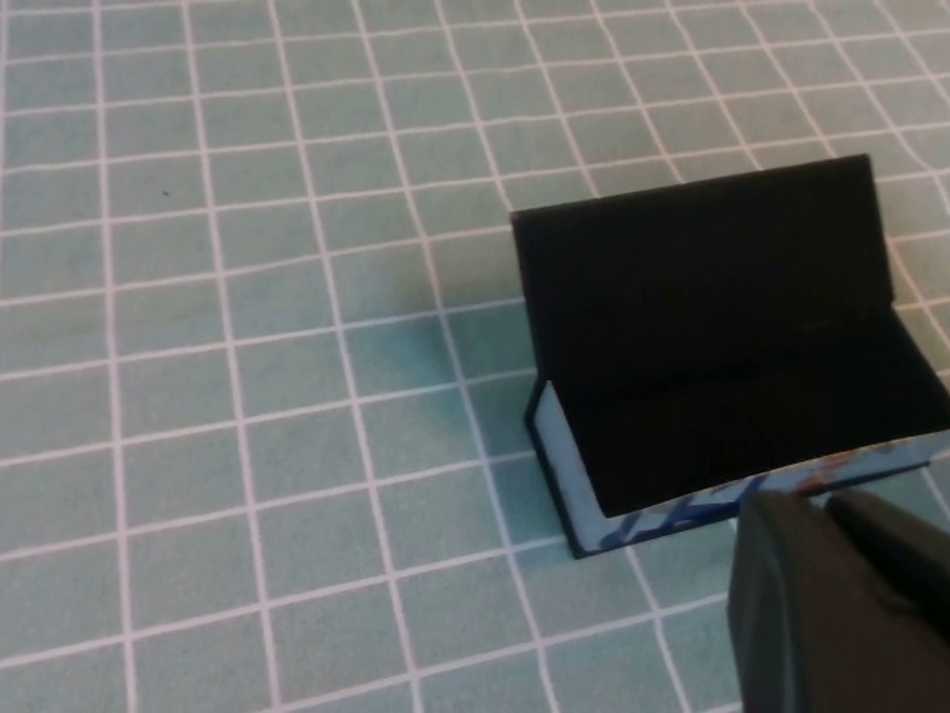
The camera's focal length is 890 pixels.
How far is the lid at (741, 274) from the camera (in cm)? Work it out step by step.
Physical size: about 16.0 cm
Opposite edges: (528, 311), (885, 250)
Size in pixels = sqrt((885 - 528)^2 + (311 - 250)^2) = 362 px
Distance from the camera = focal length * physical size / size in pixels = 890 * 16.0 / 362 = 39.3 cm
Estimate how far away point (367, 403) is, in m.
0.39
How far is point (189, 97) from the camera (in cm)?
48.5
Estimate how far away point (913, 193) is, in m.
0.49
